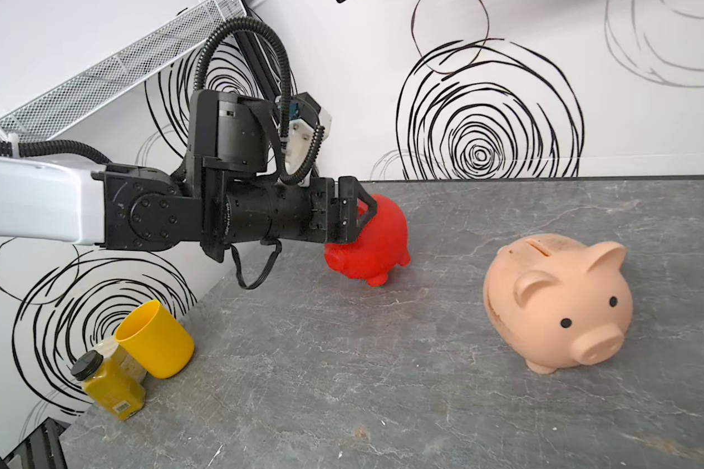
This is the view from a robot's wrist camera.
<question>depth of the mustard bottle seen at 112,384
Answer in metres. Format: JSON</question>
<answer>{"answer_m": 0.540}</answer>
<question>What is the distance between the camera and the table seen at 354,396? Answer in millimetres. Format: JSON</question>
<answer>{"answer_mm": 421}</answer>
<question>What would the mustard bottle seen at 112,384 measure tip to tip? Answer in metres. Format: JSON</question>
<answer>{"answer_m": 0.110}</answer>
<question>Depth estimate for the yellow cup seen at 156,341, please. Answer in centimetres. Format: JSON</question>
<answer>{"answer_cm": 56.4}</answer>
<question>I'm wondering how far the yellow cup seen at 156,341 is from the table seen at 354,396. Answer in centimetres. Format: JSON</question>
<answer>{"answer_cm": 32.1}</answer>
